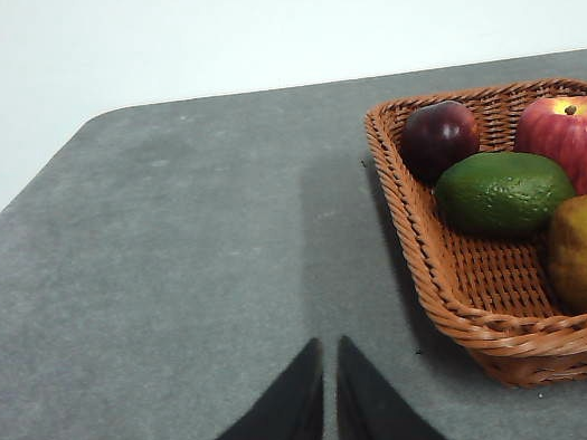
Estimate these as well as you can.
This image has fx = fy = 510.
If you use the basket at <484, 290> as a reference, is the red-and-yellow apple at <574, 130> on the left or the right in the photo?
right

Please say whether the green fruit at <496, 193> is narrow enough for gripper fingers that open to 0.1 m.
yes

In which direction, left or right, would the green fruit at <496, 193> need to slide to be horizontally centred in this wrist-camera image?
left

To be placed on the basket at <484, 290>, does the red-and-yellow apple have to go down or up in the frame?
down

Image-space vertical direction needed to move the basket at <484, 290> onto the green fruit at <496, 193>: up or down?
up

